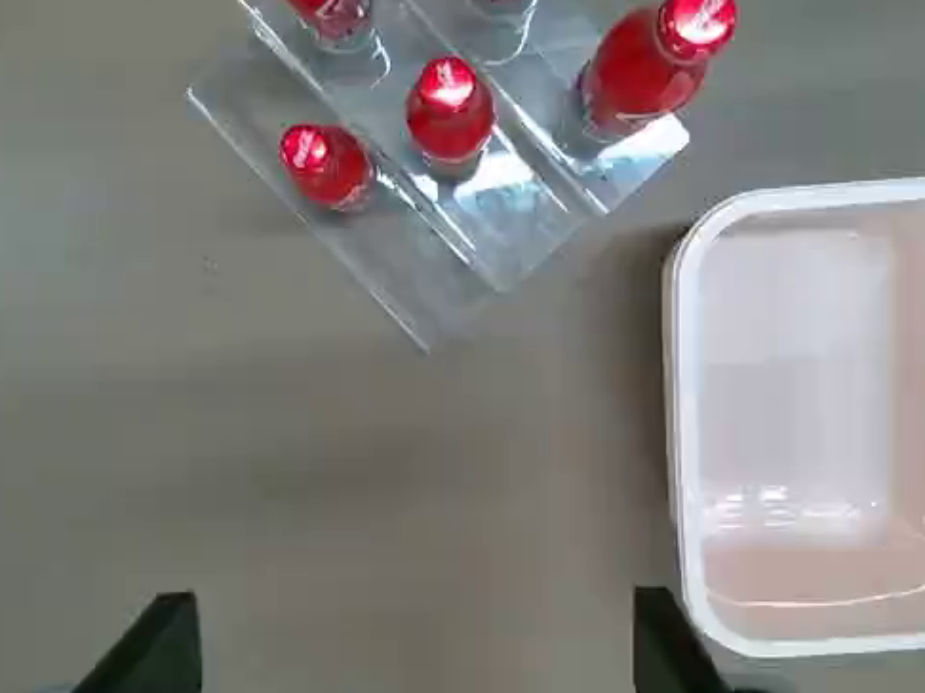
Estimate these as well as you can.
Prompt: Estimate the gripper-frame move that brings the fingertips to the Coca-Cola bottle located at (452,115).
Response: right: 0.2 centimetres, up: 13.7 centimetres and forward: 21.8 centimetres

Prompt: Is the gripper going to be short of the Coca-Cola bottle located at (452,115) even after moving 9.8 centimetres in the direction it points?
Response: yes

